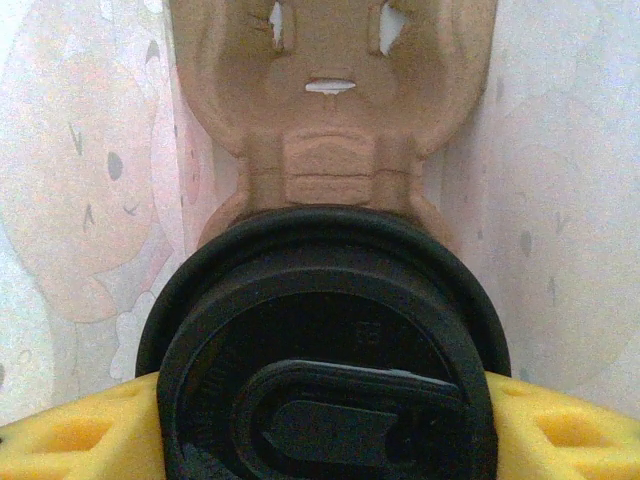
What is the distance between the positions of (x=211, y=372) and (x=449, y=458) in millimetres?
51

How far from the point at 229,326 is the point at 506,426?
0.055 metres

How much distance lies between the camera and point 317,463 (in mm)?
83

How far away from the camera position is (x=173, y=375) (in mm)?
78

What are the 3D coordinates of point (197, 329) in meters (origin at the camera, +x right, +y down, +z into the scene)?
(-0.024, 0.016, 0.076)

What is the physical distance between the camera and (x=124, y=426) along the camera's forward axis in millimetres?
68

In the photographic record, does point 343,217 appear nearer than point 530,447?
No

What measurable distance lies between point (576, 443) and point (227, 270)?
0.251 feet

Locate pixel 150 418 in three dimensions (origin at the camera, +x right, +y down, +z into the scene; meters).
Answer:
(-0.033, 0.034, 0.077)

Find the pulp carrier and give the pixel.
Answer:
(329,110)

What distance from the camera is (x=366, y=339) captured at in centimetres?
7.8

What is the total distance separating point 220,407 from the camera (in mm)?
80

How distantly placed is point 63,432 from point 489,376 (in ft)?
0.280

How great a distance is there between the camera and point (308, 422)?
0.264 feet

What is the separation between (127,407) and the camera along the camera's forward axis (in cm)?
7.4

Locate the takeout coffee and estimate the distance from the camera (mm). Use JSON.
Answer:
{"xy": [325, 340], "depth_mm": 79}

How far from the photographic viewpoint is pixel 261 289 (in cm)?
7.5

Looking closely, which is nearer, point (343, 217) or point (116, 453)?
point (116, 453)
